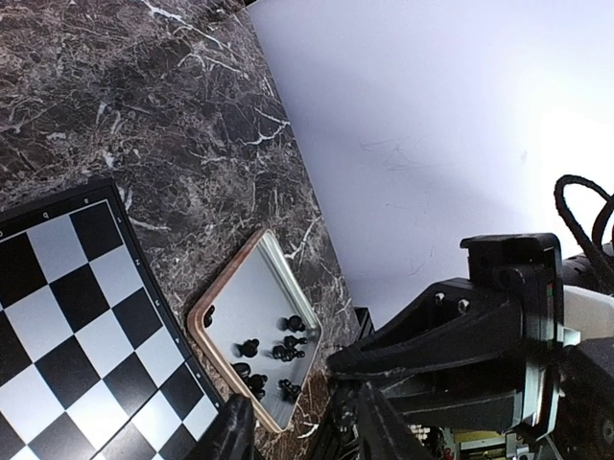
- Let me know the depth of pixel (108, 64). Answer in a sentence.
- It's roughly 22.8 centimeters from the lens.
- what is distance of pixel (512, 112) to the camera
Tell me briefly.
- Roughly 48.5 centimeters from the viewpoint.
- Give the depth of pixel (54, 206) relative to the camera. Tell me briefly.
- Somewhere near 15.7 centimeters.
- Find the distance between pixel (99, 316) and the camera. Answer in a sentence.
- It's roughly 16.9 centimeters from the lens.
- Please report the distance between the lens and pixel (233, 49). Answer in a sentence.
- The camera is 44.0 centimeters from pixel (233, 49).
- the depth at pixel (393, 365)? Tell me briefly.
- About 11.7 centimeters from the camera.
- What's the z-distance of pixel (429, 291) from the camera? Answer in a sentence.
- That's 15.8 centimeters.
